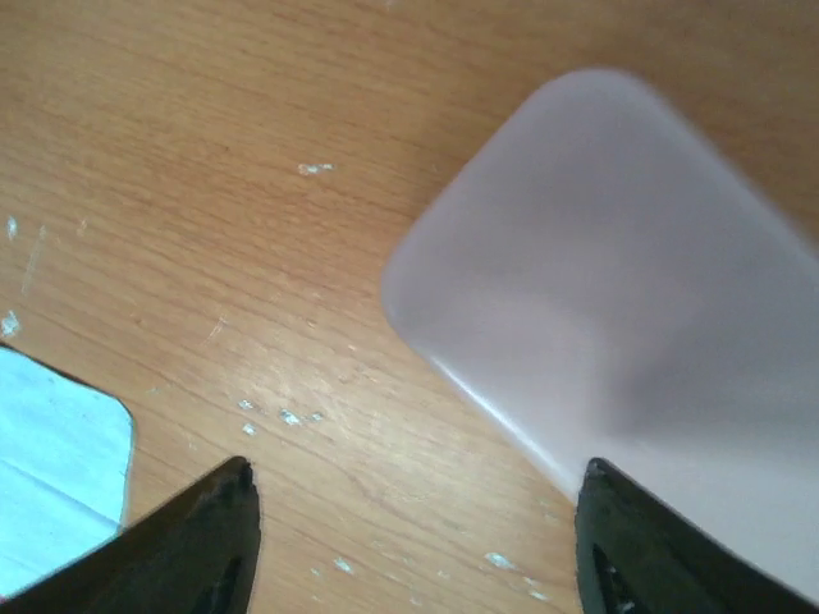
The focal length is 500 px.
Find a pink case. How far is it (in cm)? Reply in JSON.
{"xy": [614, 282], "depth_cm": 12.6}
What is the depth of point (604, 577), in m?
0.09
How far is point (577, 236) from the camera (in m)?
0.12
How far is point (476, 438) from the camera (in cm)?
14.9
